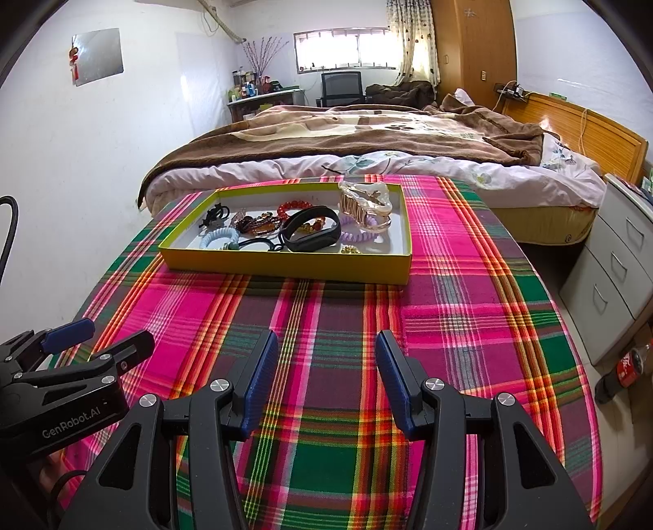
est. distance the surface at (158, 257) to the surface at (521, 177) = 93.4 centimeters
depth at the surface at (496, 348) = 15.7 centimeters
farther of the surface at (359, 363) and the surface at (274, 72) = the surface at (274, 72)
